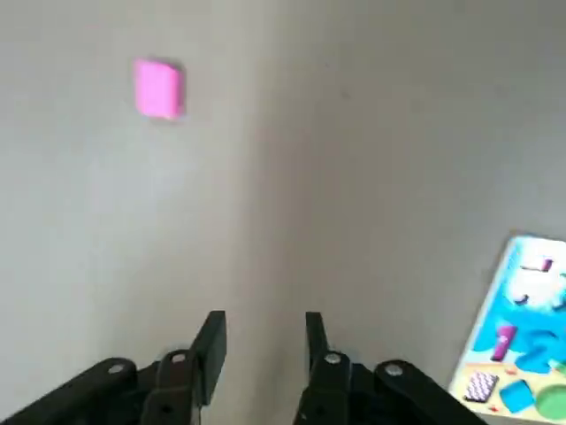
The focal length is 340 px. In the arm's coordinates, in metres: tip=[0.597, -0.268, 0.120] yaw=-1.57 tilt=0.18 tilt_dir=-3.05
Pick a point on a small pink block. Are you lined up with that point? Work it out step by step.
Small pink block: at (157, 80)
Going straight down, the gripper lands at: (274, 232)
Offset right in the image ≈ -0.076 m
Offset up in the image ≈ 0.115 m
Image right, in the arm's axes = (cos(yaw), sin(yaw)) = (cos(-1.57), sin(-1.57)) = (0.001, -1.000)
Image up, in the arm's axes = (-sin(yaw), cos(yaw)) = (1.000, 0.001)
Move = offset right · image right + offset up · image up = -0.076 · (0.001, -1.000) + 0.115 · (1.000, 0.001) = (0.115, 0.076) m
New position = tip + move = (0.597, -0.268) + (0.115, 0.076) = (0.712, -0.192) m
Distance to move = √(0.115² + 0.076²) = 0.138 m
Lined up (within 0.02 m)? 0.138 ≥ 0.02, so no
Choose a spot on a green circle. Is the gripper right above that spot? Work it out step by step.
Green circle: at (551, 398)
Going straight down, the gripper lands at: (274, 232)
Offset right in the image ≈ 0.260 m
Offset up in the image ≈ -0.169 m
Image right, in the arm's axes = (cos(yaw), sin(yaw)) = (cos(-1.57), sin(-1.57)) = (0.001, -1.000)
Image up, in the arm's axes = (-sin(yaw), cos(yaw)) = (1.000, 0.001)
Move = offset right · image right + offset up · image up = 0.260 · (0.001, -1.000) + (-0.169) · (1.000, 0.001) = (-0.169, -0.260) m
New position = tip + move = (0.597, -0.268) + (-0.169, -0.260) = (0.428, -0.528) m
Distance to move = √((-0.169)² + (-0.260)²) = 0.310 m
Lined up (within 0.02 m)? 0.310 ≥ 0.02, so no
